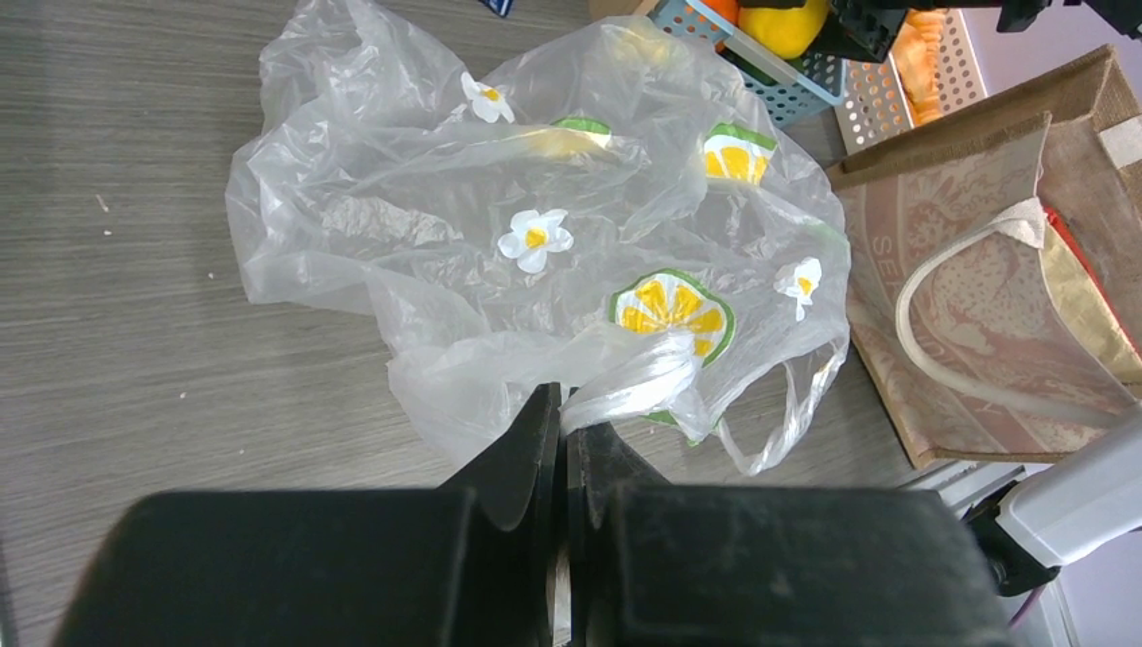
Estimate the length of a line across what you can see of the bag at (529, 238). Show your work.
Physical size: about 31.9 cm
Edges: (229, 220), (847, 259)
Apparent size = sqrt((847 - 229)^2 + (259 - 220)^2) = 619 px
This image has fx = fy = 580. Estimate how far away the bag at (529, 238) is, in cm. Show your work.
Depth = focal length * physical size / apparent size = 580 * 31.9 / 619 = 29.9 cm
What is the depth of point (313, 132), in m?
0.254
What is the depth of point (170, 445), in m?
0.323
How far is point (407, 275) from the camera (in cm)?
26.5
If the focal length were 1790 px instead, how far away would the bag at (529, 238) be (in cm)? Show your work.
Depth = focal length * physical size / apparent size = 1790 * 31.9 / 619 = 92.2 cm
